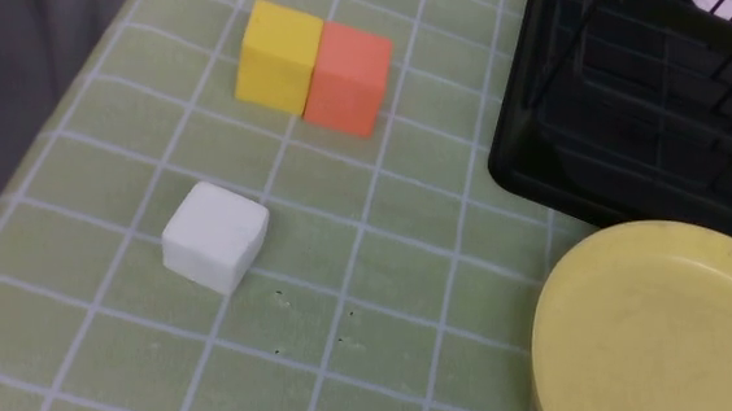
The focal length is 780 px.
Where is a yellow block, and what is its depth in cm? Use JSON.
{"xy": [278, 55], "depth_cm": 38.7}
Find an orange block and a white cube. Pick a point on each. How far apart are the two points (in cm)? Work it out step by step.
Orange block: at (348, 77), depth ≈ 39.3 cm
White cube: at (216, 236), depth ≈ 33.5 cm
Offset across the image ≈ 10.0 cm
Depth offset = 39.3 − 33.5 = 5.8 cm
Straight-line distance = √(offset across the image² + depth offset²) = √(10.0² + 5.8²) = 11.6 cm
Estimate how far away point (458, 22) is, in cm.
49.8
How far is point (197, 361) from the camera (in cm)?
33.2
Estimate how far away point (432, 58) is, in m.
0.473
